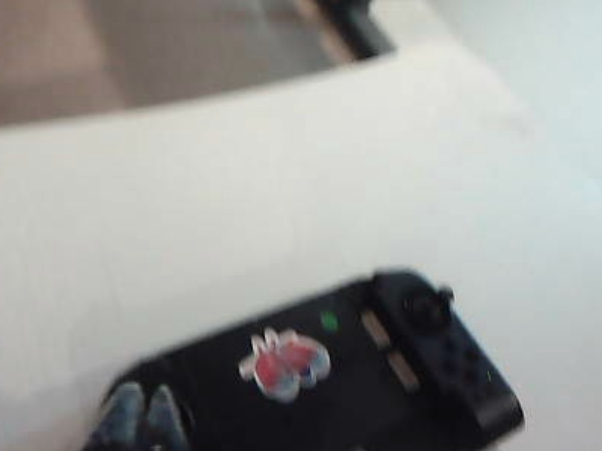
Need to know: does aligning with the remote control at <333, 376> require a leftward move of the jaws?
no
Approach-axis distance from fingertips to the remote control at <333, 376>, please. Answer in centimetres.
Something like 19.1 centimetres.
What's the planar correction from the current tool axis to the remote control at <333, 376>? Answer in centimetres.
The gripper should go 7.2 centimetres to the right and 20.1 centimetres down.
